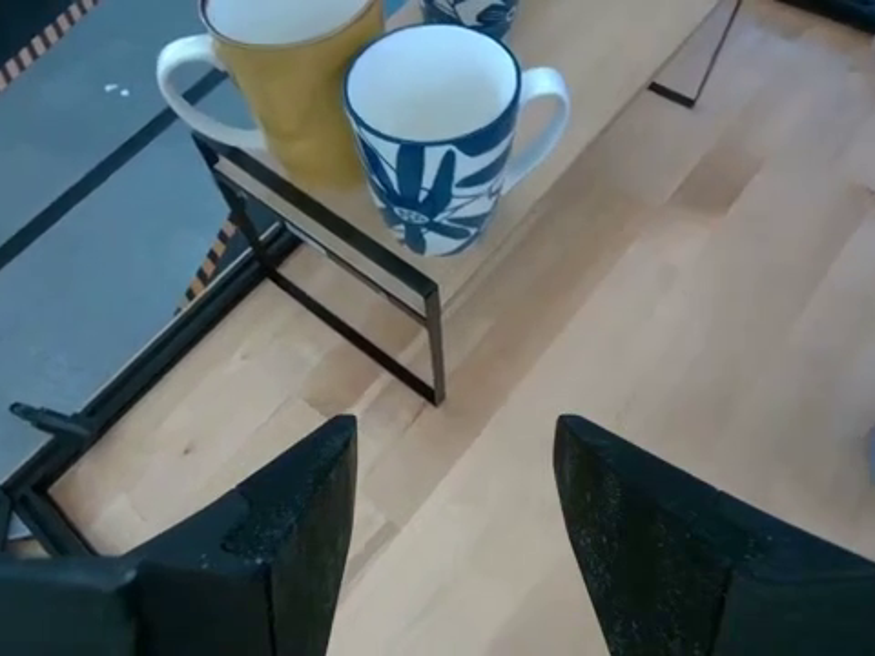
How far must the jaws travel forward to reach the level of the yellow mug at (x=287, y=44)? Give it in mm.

225 millimetres.

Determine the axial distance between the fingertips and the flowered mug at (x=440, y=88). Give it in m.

0.205 metres.

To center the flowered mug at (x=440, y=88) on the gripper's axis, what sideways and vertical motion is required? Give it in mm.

8 millimetres right and 70 millimetres up.

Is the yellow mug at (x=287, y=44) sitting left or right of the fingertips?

Left.

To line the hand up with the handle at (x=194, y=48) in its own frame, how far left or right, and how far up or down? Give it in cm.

12.2 centimetres left and 9.3 centimetres up.

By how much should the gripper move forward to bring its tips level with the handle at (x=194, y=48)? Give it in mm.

254 millimetres.

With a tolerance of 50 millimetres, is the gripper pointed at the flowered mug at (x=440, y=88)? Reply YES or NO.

NO.

